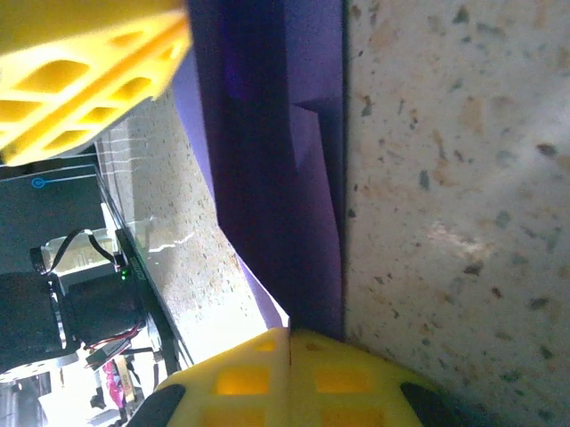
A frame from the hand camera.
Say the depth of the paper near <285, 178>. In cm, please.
It's about 8.4 cm away.

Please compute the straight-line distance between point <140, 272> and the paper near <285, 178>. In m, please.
Looks like 0.322 m.

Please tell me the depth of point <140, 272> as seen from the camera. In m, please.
Its depth is about 0.361 m.

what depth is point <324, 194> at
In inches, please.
It's 2.9 in away.

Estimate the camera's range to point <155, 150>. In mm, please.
I'd say 204 mm.

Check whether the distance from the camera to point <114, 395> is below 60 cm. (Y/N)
N

